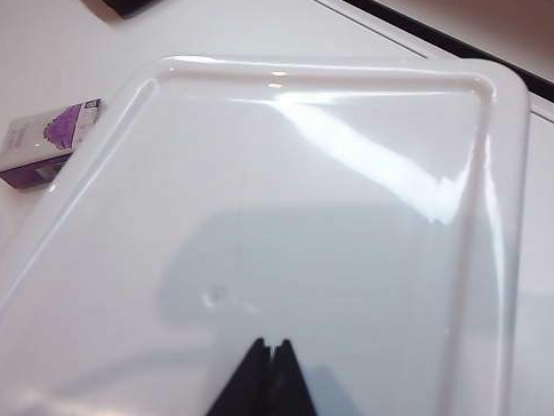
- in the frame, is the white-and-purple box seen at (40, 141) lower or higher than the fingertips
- In the frame, the white-and-purple box seen at (40, 141) appears higher than the fingertips.
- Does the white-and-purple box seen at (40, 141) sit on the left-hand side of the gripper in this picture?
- Yes.
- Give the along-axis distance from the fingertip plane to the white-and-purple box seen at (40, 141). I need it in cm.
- Looking down the gripper's axis, the fingertips are behind the white-and-purple box seen at (40, 141) by 27 cm.
